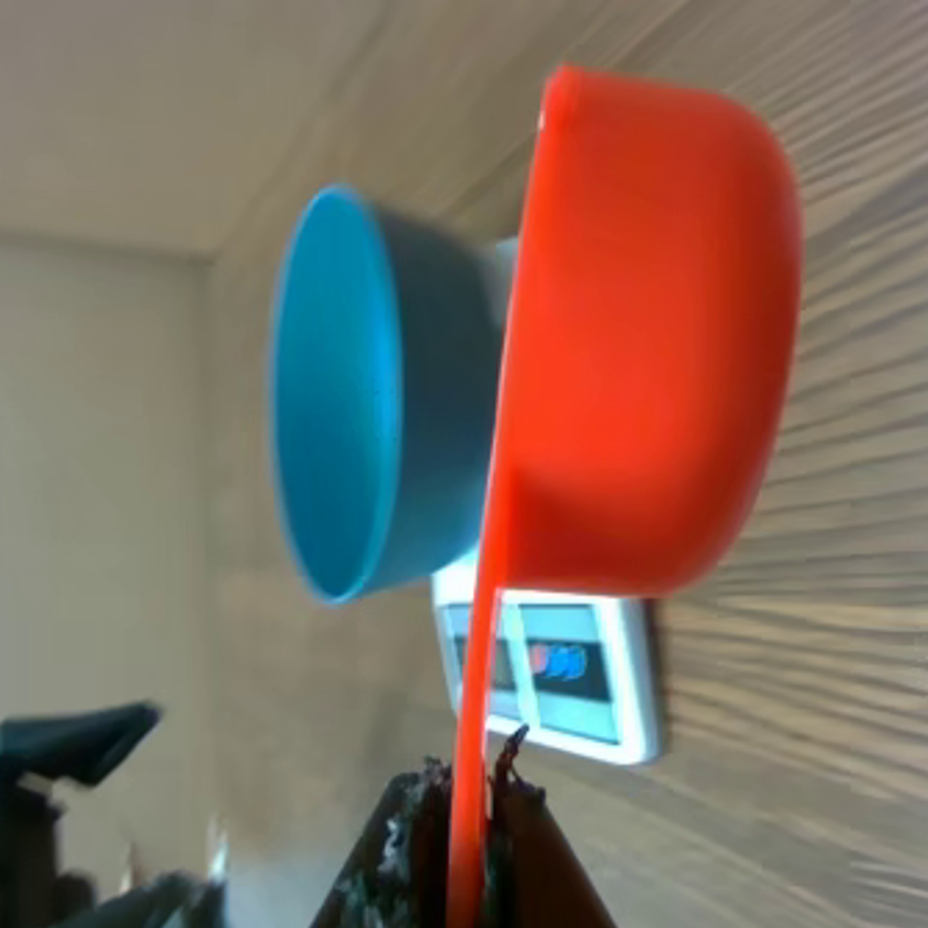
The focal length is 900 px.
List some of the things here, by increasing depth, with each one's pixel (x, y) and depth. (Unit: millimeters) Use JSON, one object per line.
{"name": "blue cup", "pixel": [419, 513], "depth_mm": 315}
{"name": "white digital scale", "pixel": [572, 668], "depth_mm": 359}

